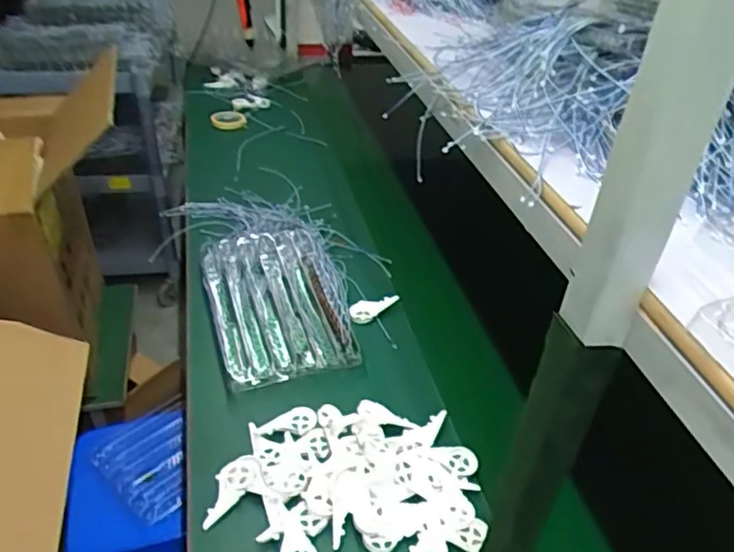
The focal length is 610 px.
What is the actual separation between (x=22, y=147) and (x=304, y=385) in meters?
0.645

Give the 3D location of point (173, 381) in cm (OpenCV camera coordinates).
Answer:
(-43.2, 23.6, 135.1)

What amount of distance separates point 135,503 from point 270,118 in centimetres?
100.3

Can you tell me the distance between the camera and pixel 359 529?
0.750 metres

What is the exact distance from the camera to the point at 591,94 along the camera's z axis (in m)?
0.640

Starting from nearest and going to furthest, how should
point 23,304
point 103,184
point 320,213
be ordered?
point 23,304
point 320,213
point 103,184

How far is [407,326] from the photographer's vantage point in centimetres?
107.3

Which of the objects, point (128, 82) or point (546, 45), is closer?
point (546, 45)

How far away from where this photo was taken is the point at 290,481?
805 mm

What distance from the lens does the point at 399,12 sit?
112.4 centimetres

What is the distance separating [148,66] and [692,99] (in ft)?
4.994

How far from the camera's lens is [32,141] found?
104.7 cm

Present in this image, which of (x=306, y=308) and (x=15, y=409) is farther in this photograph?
(x=306, y=308)

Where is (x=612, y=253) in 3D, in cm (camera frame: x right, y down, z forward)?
(17.8, -1.6, 43.8)

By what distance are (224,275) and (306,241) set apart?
0.604 ft

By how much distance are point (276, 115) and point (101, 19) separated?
60.2cm

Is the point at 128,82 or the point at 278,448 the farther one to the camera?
the point at 128,82

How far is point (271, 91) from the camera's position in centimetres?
176.5

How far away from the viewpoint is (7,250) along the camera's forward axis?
3.061 ft

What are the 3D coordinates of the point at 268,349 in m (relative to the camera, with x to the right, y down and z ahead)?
(-0.164, 0.122, 1.007)

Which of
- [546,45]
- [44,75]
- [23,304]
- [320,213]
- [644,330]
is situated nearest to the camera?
[644,330]

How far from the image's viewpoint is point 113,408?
121.6 centimetres

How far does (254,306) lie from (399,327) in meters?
0.258
